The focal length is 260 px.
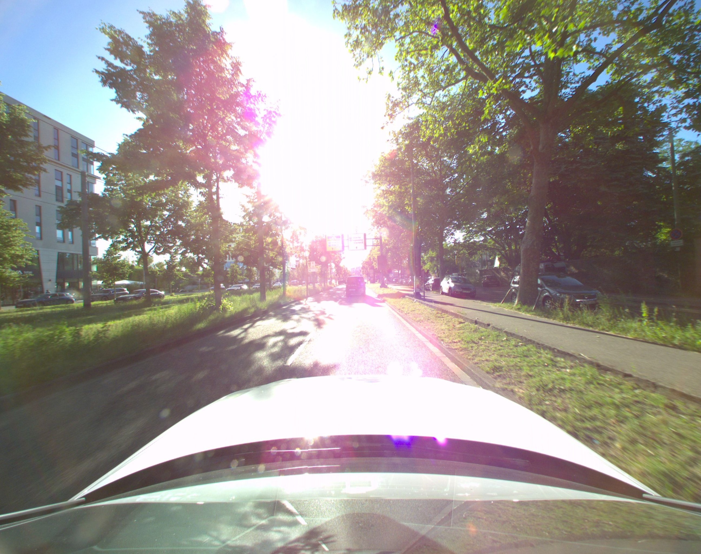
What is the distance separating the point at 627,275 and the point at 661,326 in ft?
53.5

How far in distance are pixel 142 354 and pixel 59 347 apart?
4.21ft

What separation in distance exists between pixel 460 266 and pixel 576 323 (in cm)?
5564

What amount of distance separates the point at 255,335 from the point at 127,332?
2.82 m

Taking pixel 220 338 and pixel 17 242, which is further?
pixel 17 242

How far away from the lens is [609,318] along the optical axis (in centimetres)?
684

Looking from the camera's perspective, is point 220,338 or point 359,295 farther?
point 359,295

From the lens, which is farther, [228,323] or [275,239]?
[275,239]

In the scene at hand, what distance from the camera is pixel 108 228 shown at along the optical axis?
788 inches

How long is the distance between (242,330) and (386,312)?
19.5 ft

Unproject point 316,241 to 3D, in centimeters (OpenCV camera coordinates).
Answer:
(-533, -456, 3593)

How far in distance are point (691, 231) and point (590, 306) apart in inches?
756

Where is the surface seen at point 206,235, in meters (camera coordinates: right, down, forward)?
(-17.09, -4.48, 30.03)

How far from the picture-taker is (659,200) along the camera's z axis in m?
20.7

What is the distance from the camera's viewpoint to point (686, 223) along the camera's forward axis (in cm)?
1829

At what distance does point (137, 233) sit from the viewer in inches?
822

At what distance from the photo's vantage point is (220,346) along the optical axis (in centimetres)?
628

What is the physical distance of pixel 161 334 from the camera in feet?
21.0

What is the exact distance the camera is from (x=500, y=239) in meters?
31.3

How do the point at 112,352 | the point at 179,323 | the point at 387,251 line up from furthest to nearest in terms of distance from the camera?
the point at 387,251
the point at 179,323
the point at 112,352

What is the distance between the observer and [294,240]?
28.7 metres

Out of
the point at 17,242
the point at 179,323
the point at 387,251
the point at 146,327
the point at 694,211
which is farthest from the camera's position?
the point at 387,251

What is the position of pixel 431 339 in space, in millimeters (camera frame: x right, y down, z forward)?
(1782, 1480, 6155)
